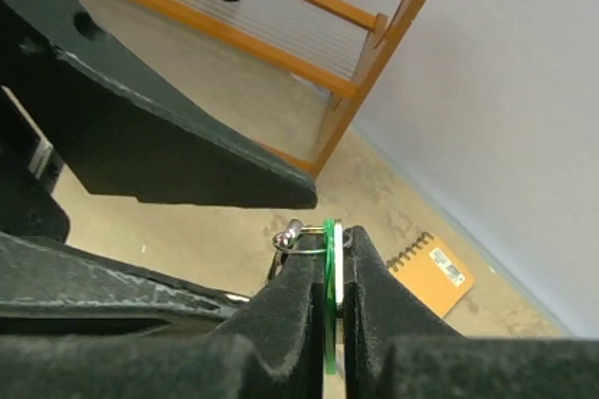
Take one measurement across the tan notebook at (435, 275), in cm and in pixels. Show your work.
Actual size ~ 8.3 cm
Edges: (407, 247), (458, 298)
Apparent size = sqrt((458 - 407)**2 + (298 - 247)**2) = 72 px
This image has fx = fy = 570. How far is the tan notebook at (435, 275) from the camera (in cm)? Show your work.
Distance from the camera = focal length * actual size / apparent size = 570 * 8.3 / 72 = 65.7 cm
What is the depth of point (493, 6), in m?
0.612
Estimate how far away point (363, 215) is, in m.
0.687
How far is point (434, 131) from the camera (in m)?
0.731
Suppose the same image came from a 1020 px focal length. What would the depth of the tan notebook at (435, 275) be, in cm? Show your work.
Distance from the camera = focal length * actual size / apparent size = 1020 * 8.3 / 72 = 117.6 cm
